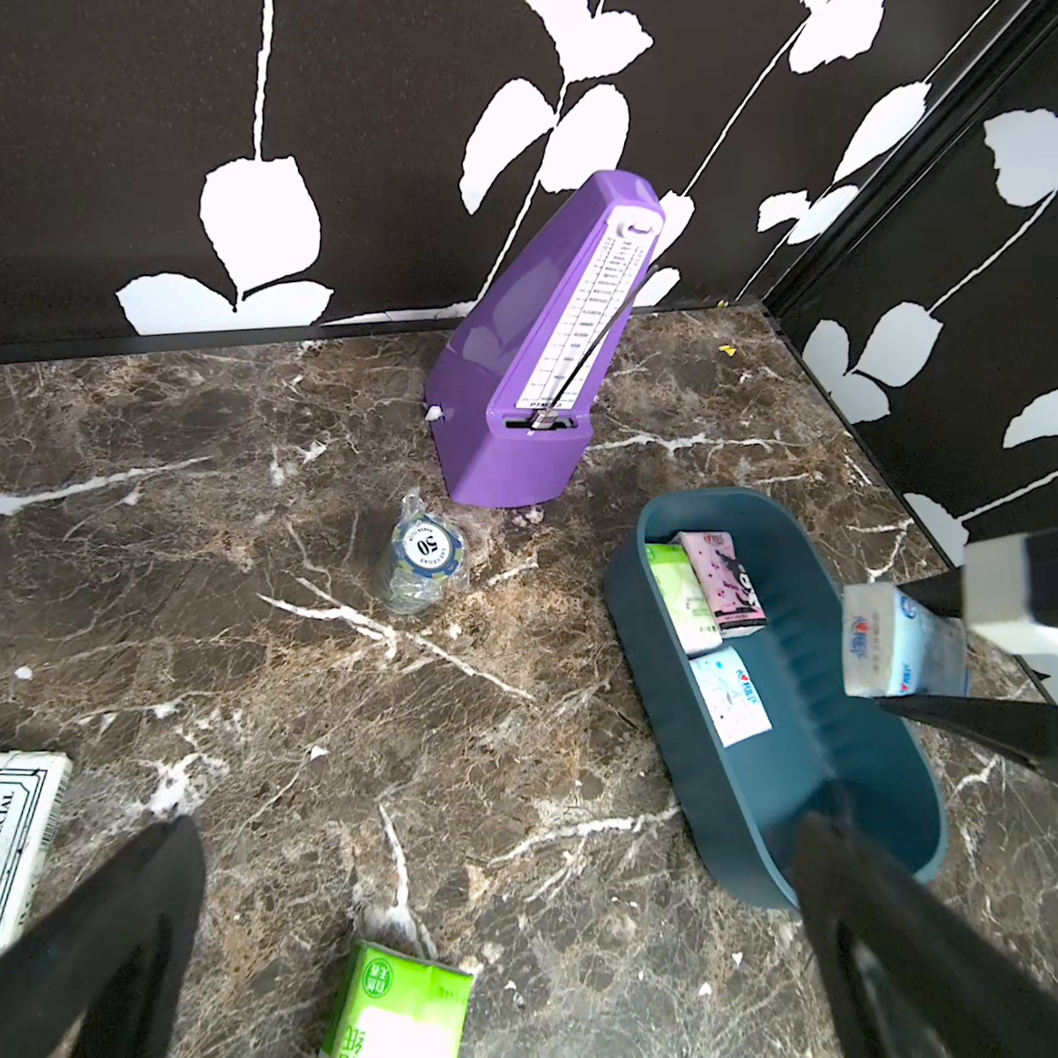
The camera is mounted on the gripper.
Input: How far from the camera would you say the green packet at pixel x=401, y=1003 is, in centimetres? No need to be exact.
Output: I'd say 24 centimetres.
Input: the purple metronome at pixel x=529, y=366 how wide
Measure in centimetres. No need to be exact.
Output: It measures about 10 centimetres.
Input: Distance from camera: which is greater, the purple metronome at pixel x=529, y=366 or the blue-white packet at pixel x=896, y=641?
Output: The purple metronome, by depth.
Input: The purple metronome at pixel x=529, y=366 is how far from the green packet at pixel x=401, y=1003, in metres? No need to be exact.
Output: 0.30 metres or so.
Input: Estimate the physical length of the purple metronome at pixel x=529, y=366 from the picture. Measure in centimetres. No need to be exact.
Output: It's about 20 centimetres long.
